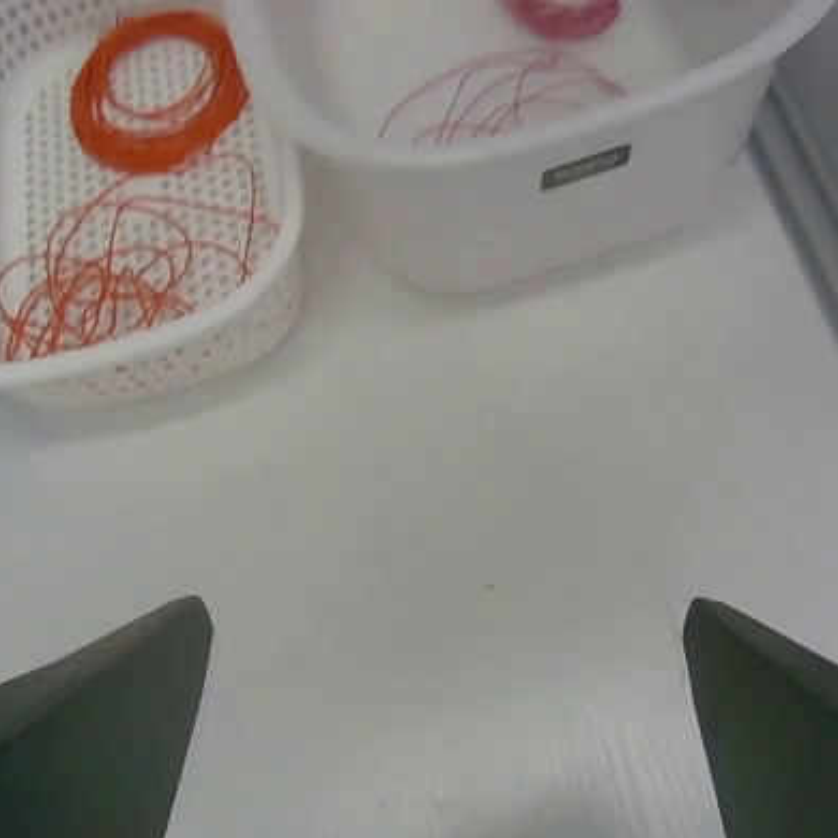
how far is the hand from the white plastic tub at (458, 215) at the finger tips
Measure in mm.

about 319 millimetres

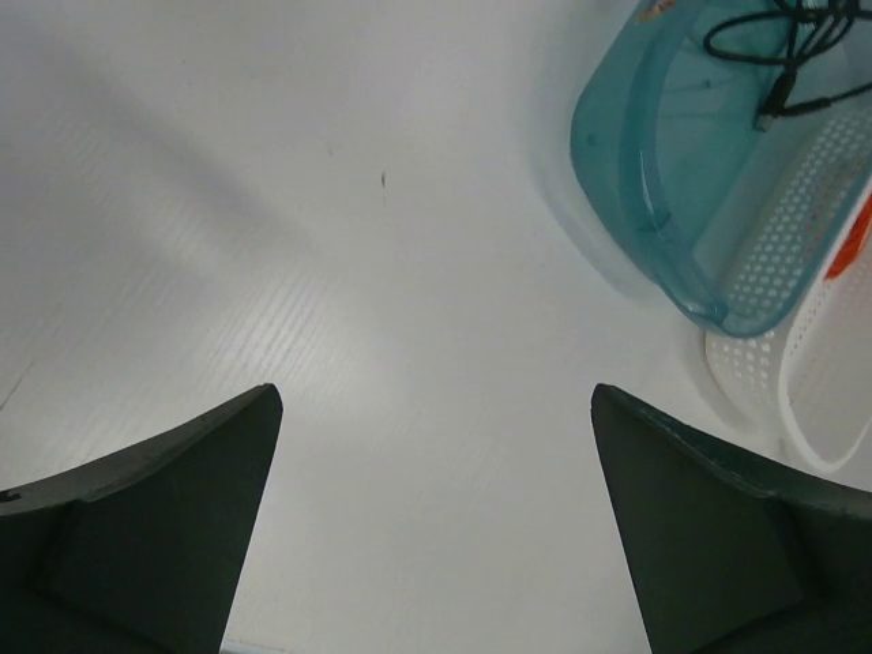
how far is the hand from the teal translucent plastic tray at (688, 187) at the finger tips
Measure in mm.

about 389 millimetres

